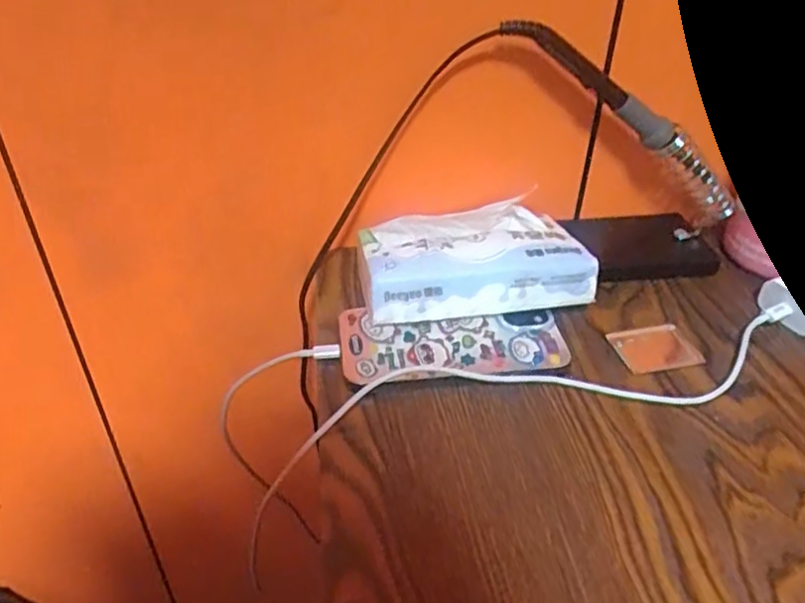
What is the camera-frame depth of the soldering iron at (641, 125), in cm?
43.6
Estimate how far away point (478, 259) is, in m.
0.417
